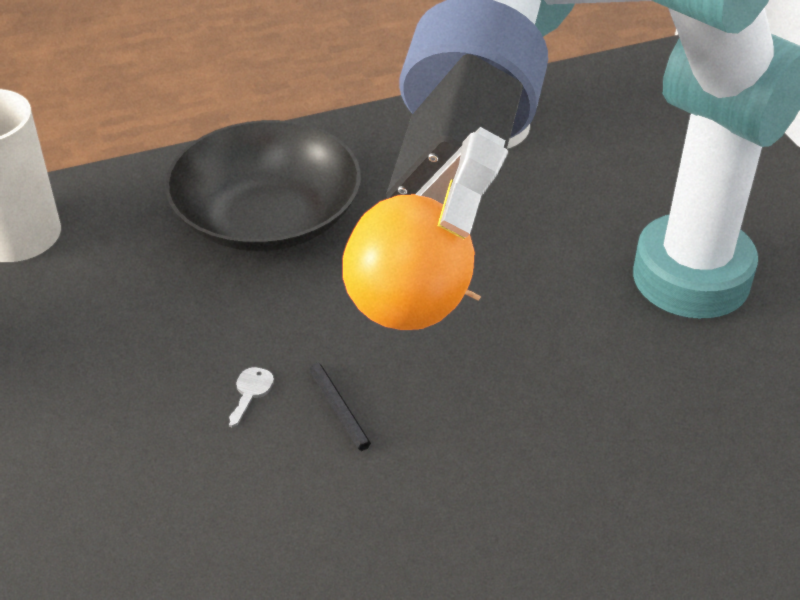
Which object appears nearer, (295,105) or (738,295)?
(738,295)

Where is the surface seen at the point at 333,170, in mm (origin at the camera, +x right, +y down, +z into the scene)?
(-53, -104, 956)

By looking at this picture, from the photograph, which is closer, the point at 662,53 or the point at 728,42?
the point at 728,42

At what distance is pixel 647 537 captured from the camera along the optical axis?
0.73 metres

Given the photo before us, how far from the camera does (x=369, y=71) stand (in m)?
2.68

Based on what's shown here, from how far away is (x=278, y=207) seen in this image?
0.95 m

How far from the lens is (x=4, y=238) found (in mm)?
890

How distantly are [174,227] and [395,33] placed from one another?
194.9 centimetres

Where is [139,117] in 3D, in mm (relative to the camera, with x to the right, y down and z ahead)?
(-558, -391, 2551)

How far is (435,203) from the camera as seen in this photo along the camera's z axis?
0.56 metres

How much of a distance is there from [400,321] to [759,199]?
1.660ft

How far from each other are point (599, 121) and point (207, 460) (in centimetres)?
47.7

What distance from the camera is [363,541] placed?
726mm

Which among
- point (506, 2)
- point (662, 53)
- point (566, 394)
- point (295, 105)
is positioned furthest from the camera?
point (295, 105)

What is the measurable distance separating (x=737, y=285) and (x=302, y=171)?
35.5cm

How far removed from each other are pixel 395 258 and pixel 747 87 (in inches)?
12.09

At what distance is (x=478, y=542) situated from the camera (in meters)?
0.73

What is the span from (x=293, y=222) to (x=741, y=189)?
0.34m

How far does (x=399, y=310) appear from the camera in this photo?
0.55m

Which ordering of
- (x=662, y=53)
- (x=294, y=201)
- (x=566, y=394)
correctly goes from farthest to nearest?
(x=662, y=53) → (x=294, y=201) → (x=566, y=394)

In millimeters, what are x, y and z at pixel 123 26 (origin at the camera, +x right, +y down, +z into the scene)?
(-653, -646, 2812)

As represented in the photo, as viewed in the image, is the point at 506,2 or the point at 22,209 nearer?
the point at 506,2

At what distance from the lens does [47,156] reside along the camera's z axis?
2.45 metres
